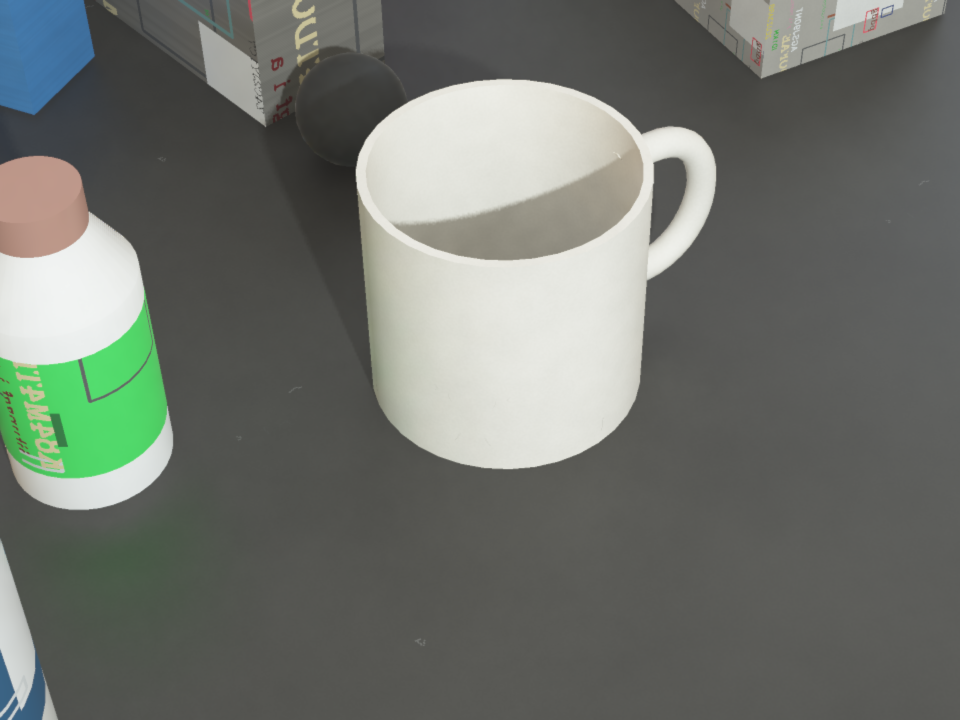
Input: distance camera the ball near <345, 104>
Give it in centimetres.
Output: 66.2
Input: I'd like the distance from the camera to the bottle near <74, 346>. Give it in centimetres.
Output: 52.4
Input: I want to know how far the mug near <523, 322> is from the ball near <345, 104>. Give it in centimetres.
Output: 16.3
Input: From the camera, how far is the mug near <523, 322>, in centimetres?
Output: 53.6
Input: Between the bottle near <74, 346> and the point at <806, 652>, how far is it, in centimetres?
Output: 23.2
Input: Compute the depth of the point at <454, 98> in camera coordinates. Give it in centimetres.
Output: 58.2
